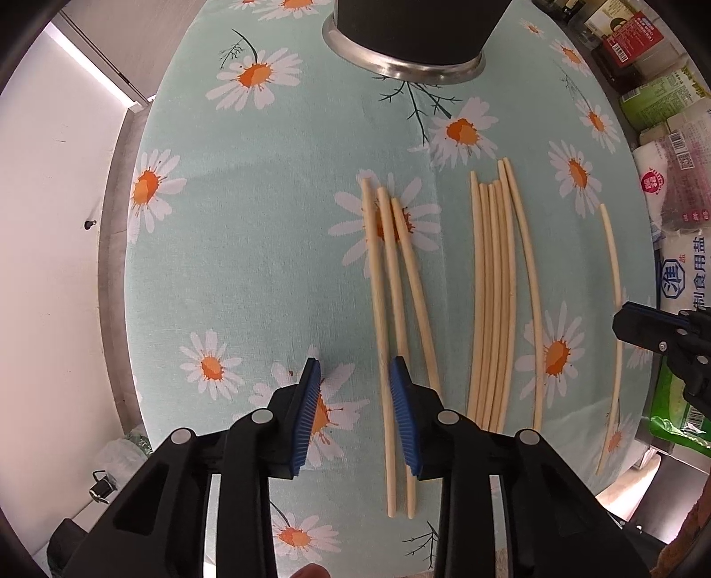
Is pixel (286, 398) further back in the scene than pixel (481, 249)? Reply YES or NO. NO
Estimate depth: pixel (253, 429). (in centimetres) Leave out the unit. 6.8
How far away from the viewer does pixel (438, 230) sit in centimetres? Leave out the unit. 13.1
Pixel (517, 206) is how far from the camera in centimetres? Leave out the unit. 13.2
